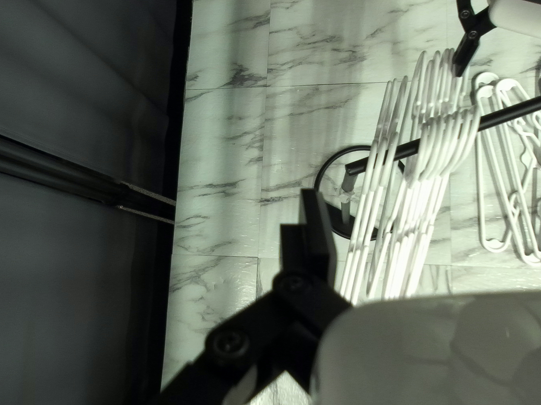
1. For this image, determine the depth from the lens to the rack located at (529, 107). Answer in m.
0.325
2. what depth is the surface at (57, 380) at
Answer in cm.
59.1
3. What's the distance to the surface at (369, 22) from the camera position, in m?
0.739
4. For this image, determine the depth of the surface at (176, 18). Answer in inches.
40.2
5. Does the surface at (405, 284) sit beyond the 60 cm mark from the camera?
Nope
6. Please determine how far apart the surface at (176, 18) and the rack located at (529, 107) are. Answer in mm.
900
